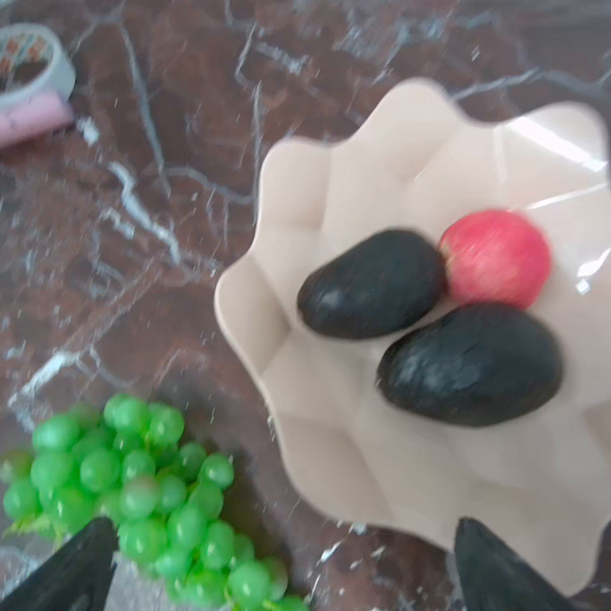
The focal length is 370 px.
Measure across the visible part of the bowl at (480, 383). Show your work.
Physical span ≈ 24.0 cm
Endpoints: (429, 540), (573, 104)
Apparent span = √((573 - 429)² + (540 - 104)²) = 459 px
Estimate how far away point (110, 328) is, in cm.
26.2
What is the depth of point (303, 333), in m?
0.23
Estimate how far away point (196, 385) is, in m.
0.24
